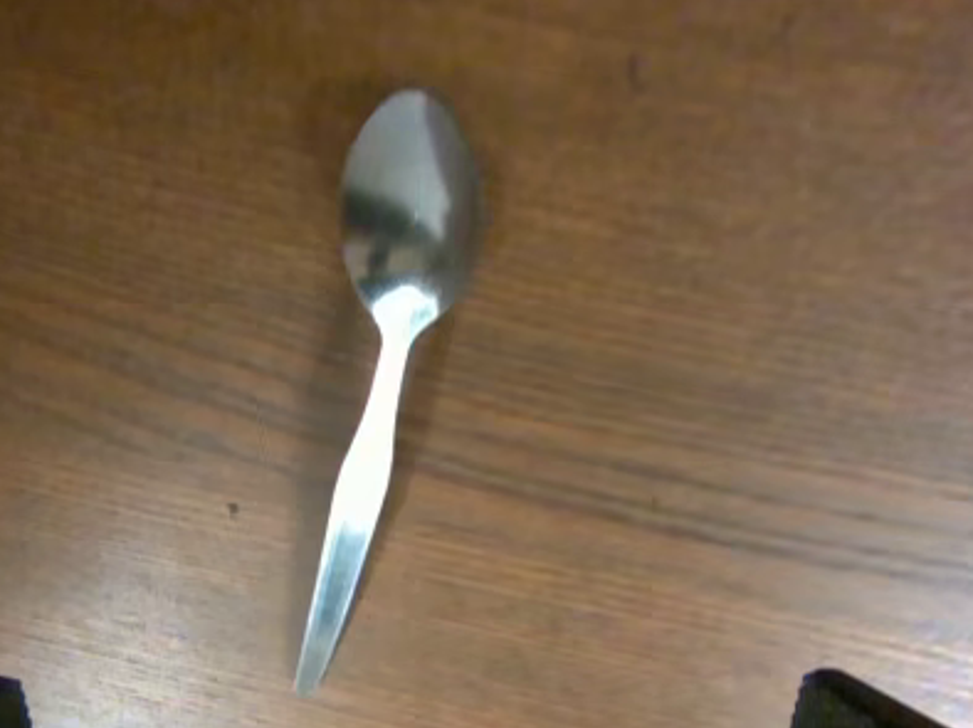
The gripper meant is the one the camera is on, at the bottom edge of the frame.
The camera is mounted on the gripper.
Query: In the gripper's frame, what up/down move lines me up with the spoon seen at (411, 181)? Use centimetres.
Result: Up: 5 cm.
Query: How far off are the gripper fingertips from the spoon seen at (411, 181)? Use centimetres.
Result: 10 cm.
